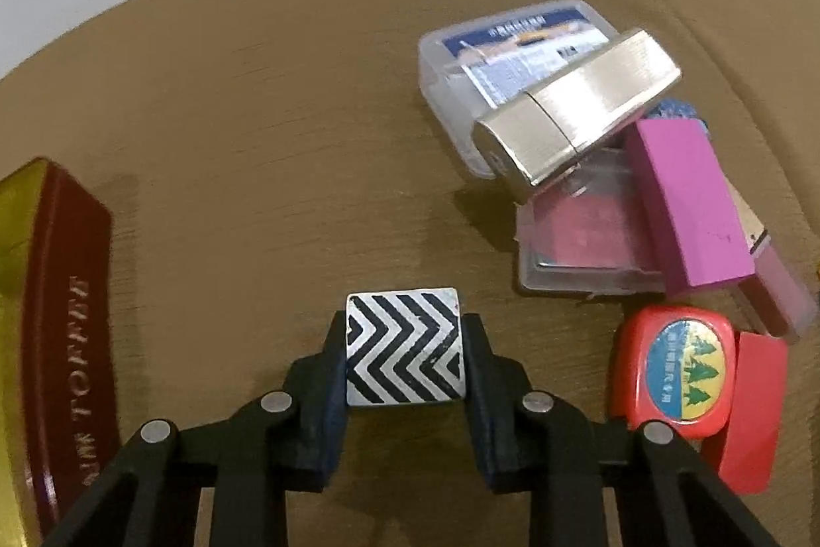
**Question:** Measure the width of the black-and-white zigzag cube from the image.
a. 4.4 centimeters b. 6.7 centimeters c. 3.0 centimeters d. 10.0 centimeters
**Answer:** c. 3.0 centimeters

